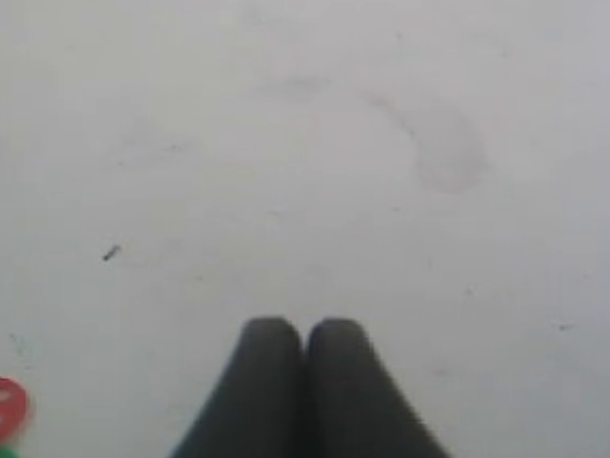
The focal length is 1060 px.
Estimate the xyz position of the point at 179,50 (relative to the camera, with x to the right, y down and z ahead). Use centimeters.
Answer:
(-5.1, -7.2, 42.4)

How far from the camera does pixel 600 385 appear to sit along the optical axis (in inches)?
12.36

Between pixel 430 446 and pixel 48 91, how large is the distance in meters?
0.337

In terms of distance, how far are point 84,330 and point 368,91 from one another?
152mm

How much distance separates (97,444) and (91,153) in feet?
0.395

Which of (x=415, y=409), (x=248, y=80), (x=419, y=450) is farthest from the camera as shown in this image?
(x=248, y=80)

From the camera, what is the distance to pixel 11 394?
301 millimetres

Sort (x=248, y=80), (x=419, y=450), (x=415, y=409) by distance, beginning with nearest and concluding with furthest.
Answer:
(x=419, y=450)
(x=415, y=409)
(x=248, y=80)

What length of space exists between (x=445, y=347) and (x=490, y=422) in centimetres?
2.8

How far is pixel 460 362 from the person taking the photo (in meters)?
0.318

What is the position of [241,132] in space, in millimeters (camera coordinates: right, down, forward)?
(-23, -36, 389)

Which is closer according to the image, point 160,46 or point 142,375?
point 142,375

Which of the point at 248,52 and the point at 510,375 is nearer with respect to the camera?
the point at 510,375

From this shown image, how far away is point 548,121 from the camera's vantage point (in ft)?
1.315

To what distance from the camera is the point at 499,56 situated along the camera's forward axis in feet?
1.411

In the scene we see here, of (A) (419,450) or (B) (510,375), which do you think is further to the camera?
(B) (510,375)

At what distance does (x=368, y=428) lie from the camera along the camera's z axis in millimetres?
94

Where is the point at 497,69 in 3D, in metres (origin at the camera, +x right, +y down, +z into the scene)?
(0.078, -0.064, 0.424)

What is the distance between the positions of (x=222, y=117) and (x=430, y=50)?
0.096m

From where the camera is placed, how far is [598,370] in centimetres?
31.8

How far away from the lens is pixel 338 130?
1.288 feet

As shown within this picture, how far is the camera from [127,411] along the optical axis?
0.988ft

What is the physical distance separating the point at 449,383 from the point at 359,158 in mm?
100
